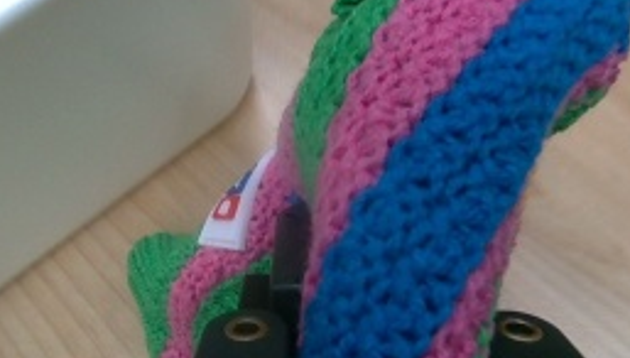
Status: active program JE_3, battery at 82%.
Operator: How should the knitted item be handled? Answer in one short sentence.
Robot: Grip it gently but firmly, since it is soft and its stitches could snag.
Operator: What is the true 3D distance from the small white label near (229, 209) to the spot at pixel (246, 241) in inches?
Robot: around 0.4 inches
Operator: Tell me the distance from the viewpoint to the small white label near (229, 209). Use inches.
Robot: around 4.9 inches
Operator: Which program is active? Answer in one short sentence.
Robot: The active program is JE_3.
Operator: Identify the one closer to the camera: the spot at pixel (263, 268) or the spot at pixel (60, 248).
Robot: the spot at pixel (263, 268)
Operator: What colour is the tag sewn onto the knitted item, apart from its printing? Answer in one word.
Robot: White
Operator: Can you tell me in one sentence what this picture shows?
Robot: A knitted item with blue, pink and green stripes is between the black gripper parts above a light wooden surface, with a pale object in the upper left.
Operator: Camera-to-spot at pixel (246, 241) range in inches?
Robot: around 4.6 inches
